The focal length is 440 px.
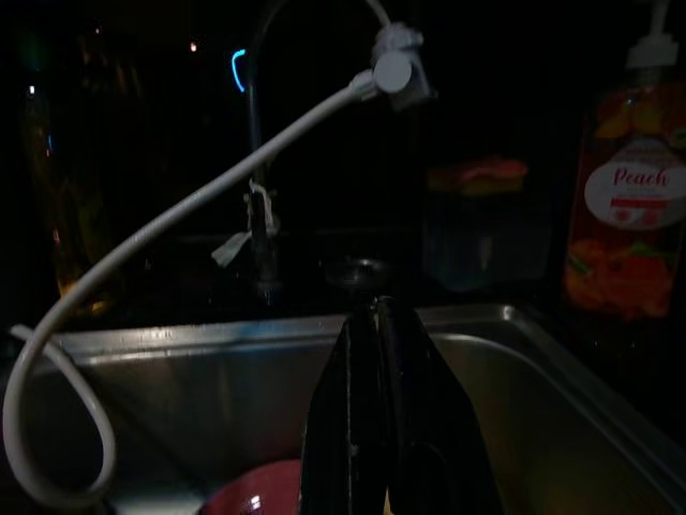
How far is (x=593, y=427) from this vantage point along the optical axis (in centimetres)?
31.6

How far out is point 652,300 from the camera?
0.39m

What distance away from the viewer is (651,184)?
0.36m

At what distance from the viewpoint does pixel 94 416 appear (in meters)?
0.39

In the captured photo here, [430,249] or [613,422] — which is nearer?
[613,422]

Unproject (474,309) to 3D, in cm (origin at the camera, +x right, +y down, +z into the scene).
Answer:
(14.2, 6.3, 46.7)

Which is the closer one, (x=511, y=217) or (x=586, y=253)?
(x=586, y=253)

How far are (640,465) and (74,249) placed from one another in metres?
0.50

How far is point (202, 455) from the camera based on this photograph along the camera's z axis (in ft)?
1.51

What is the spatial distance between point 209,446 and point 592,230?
0.43 meters

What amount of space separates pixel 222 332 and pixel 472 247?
27.5cm

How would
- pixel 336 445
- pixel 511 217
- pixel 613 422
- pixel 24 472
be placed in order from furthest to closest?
1. pixel 511 217
2. pixel 613 422
3. pixel 24 472
4. pixel 336 445

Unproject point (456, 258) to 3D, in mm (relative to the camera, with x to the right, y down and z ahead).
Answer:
(122, 8, 467)

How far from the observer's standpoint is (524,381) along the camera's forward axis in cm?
39.7

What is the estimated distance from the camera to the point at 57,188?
41.6 cm

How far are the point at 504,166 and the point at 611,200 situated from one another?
0.327 feet

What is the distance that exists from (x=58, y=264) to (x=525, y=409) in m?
0.47

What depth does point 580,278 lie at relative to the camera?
1.324 feet

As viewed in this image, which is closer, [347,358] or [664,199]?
[347,358]

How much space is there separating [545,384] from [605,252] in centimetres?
12.9

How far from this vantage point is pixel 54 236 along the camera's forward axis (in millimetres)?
430

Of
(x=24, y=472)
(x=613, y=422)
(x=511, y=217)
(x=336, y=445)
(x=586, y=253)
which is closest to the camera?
(x=336, y=445)

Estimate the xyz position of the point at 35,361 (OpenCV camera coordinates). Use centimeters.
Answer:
(-20.6, 7.5, 29.3)
